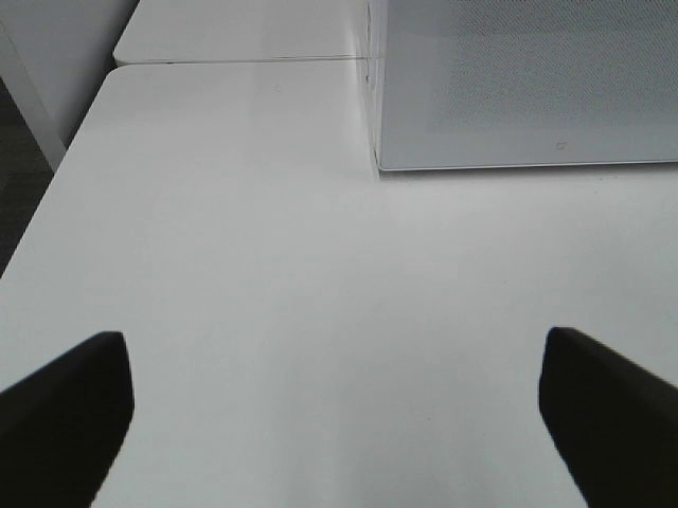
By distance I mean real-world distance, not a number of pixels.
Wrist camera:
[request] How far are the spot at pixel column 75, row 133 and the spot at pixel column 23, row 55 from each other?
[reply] 9.9 cm
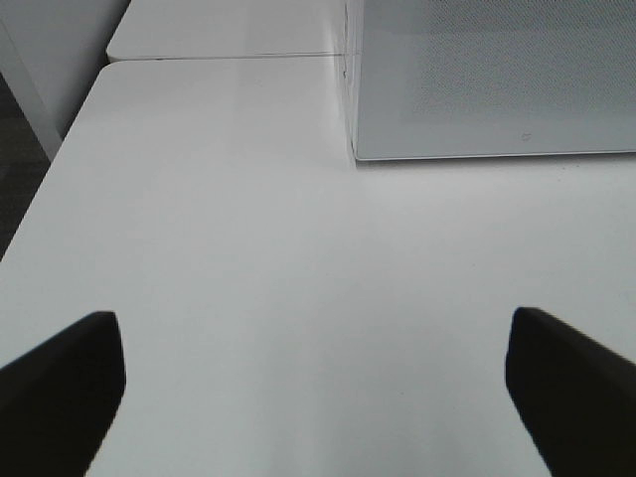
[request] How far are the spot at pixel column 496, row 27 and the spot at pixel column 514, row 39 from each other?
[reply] 2.2 cm
